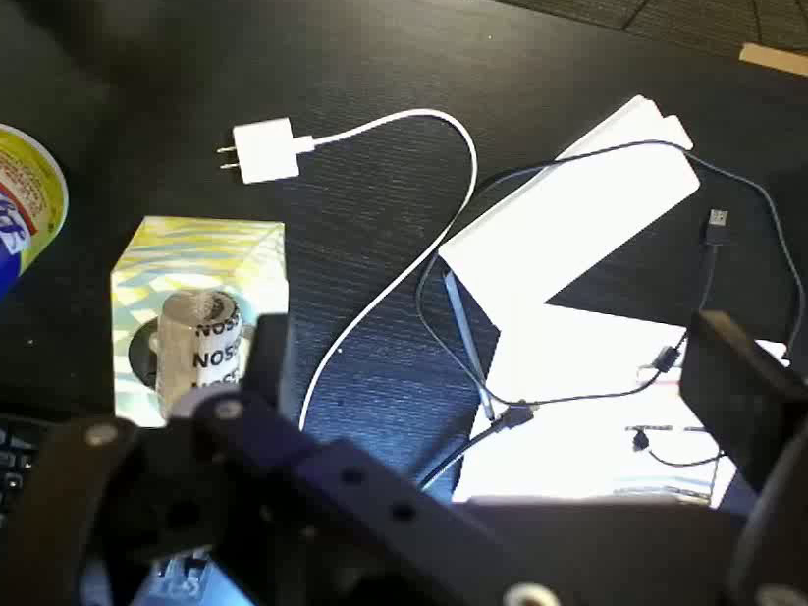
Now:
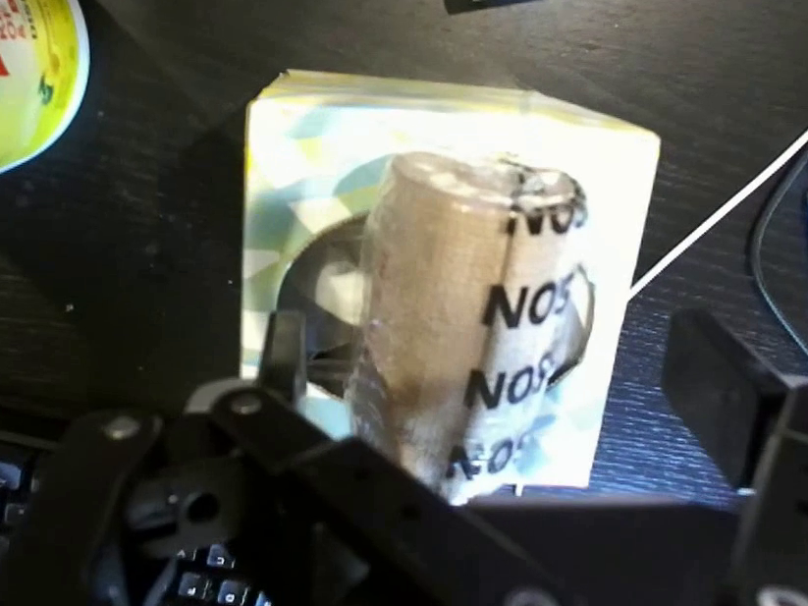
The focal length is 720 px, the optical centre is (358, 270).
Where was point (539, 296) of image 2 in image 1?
[214, 355]
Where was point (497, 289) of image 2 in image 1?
[196, 354]
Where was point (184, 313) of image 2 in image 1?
[96, 343]
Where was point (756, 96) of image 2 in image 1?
[406, 221]
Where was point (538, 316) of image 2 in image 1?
[217, 362]
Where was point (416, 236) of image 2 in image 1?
[168, 334]
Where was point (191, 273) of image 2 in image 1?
[99, 321]
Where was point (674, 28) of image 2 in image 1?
[357, 189]
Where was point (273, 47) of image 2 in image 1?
[139, 203]
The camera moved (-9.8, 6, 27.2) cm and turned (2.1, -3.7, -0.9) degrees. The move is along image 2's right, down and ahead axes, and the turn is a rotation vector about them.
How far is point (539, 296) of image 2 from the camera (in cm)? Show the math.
Match in image 1: (214, 355)
Lens distortion: small
Corrected for the turn = (214, 355) rotated by (-2.1, 3.7, 0.9) degrees = (260, 379)
Parallax in x = 260 − 539 = -279 px
Pixels from centre = 260 − 358 = -98 px
Depth = (focal length × move right − pixels from centre × move ahead) / parallax = (720 × (-9.8) − (-98) × 27.2) / (-279) = (-7056 − (-2665.6)) / (-279) = -4390.4 / (-279) = 15.7 cm
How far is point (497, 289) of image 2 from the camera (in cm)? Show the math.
Match in image 1: (196, 354)
Lens distortion: small
Corrected for the turn = (196, 354) rotated by (-2.1, 3.7, 0.9) degrees = (242, 377)
Parallax in x = 242 − 497 = -255 px
Pixels from centre = 242 − 358 = -116 px
Depth = (focal length × move right − pixels from centre × move ahead) / parallax = (720 × (-9.8) − (-116) × 27.2) / (-255) = (-7056 − (-3155.2)) / (-255) = -3900.8 / (-255) = 15.3 cm
